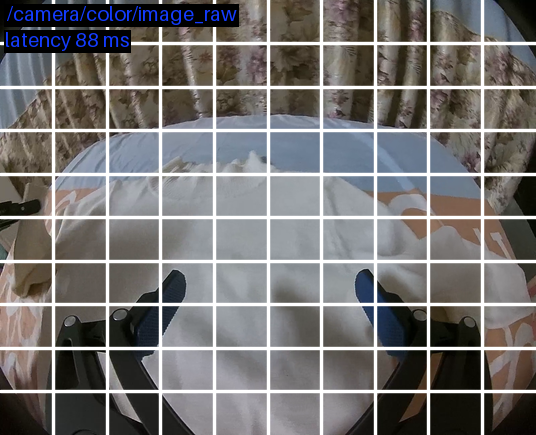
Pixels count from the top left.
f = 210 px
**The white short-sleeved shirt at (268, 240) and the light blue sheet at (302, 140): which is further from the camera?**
the light blue sheet

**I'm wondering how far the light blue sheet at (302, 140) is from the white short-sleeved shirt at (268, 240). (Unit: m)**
0.217 metres

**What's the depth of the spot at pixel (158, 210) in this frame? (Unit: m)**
0.232 metres

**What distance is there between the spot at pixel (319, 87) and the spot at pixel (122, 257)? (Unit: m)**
0.633 metres

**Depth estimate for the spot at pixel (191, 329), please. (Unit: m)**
0.137 metres

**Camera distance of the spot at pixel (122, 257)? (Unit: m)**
0.185 metres

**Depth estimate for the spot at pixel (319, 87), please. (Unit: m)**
0.528 metres

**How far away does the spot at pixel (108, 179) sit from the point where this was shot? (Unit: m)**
0.306 metres

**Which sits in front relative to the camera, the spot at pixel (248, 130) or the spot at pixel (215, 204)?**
the spot at pixel (215, 204)

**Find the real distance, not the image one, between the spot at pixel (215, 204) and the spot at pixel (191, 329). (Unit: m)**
0.141 metres

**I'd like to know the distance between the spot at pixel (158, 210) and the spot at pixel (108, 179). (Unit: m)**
0.194 metres

